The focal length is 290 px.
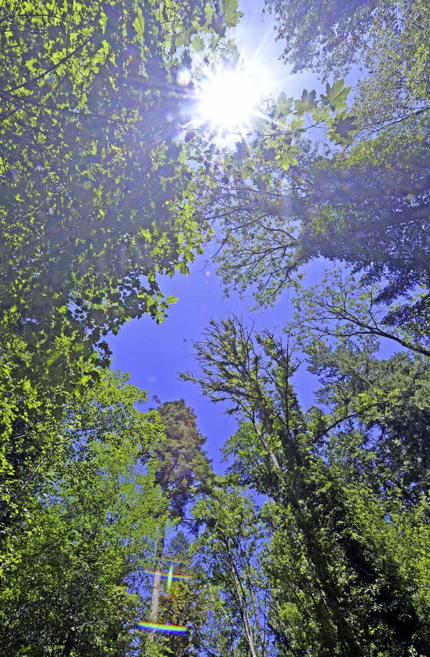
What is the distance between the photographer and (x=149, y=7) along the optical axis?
2.90 metres

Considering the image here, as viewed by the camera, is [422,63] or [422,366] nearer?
[422,63]

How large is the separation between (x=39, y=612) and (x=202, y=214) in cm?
1048

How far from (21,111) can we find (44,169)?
0.53m

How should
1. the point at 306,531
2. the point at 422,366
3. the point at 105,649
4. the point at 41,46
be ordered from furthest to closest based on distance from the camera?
the point at 422,366, the point at 105,649, the point at 306,531, the point at 41,46

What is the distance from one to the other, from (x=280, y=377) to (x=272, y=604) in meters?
4.23

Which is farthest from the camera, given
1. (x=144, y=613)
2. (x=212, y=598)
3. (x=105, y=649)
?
(x=144, y=613)

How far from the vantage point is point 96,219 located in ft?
10.6

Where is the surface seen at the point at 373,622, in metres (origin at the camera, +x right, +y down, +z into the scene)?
(2.18, 4.04, 4.02)

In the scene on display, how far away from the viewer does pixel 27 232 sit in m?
3.35

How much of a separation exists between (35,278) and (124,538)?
804 cm

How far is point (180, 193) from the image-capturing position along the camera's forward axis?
375 cm

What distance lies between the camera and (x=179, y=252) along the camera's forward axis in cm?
386

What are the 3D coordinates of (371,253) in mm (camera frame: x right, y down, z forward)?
(3584, -1726, 6707)

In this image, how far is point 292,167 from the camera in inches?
306

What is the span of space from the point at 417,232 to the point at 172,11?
234 inches

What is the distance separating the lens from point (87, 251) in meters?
3.23

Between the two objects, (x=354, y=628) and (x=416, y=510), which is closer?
(x=354, y=628)

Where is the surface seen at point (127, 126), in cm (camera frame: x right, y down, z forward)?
(-97, -222, 322)

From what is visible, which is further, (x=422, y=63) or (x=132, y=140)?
(x=422, y=63)

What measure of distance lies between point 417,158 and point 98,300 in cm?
686

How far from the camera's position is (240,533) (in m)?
5.12

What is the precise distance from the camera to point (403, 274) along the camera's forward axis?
7027 mm
